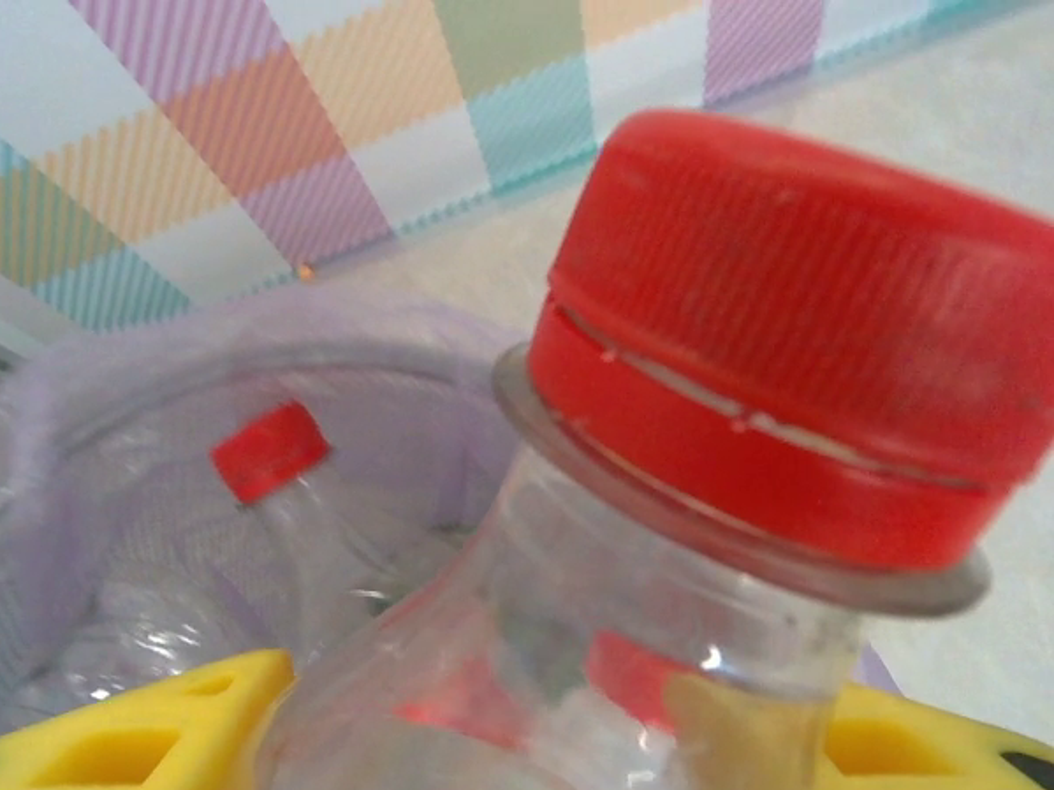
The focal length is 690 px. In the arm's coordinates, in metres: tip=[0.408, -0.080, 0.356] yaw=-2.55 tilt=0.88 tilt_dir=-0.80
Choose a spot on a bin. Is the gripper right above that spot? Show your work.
Bin: at (34, 477)
Spot straight below the gripper: (607, 713)
Error right in the image ~ -0.145 m
Error up in the image ~ 0.062 m
Image right, in the arm's axes = (cos(yaw), sin(yaw)) = (cos(-2.55), sin(-2.55)) = (-0.830, -0.558)
Image up, in the arm's axes = (-sin(yaw), cos(yaw)) = (0.558, -0.830)
Move = error right * image right + error up * image up = -0.145 * (-0.830, -0.558) + 0.062 * (0.558, -0.830) = (0.155, 0.029) m
Goal = tip + move = (0.408, -0.080) + (0.155, 0.029) = (0.563, -0.051) m
Distance to move = sqrt(0.155**2 + 0.029**2) = 0.158 m
Lined up (within 0.02 m)? 0.158 >= 0.02, so no
